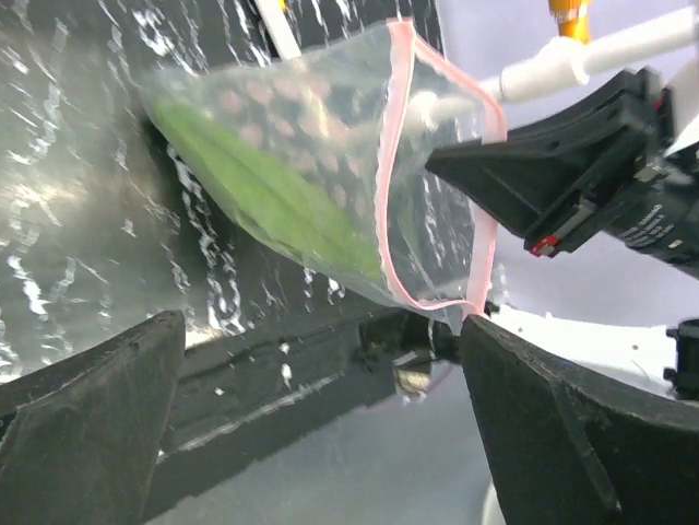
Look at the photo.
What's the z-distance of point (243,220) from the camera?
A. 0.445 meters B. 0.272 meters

A

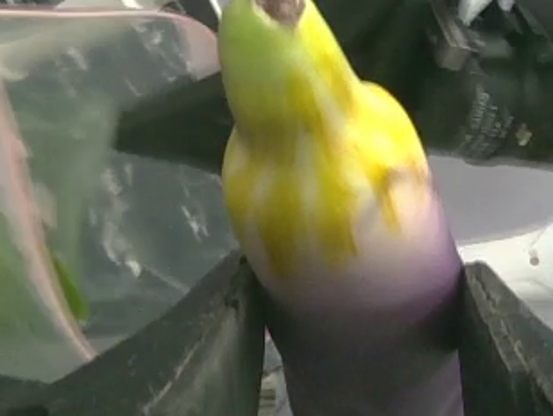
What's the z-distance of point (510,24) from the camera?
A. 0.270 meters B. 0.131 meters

A

